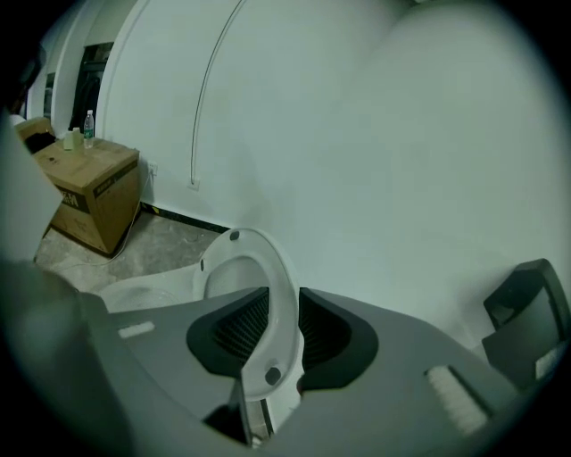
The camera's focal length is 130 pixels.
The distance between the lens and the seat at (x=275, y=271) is 188 millimetres.
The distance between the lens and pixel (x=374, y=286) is 287 millimetres.
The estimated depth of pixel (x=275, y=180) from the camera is 954 millimetres.
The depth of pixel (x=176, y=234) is 892 millimetres.
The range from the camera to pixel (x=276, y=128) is 716 millimetres.
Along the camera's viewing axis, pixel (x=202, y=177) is 814 millimetres out.
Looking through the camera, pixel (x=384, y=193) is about 320 millimetres away.
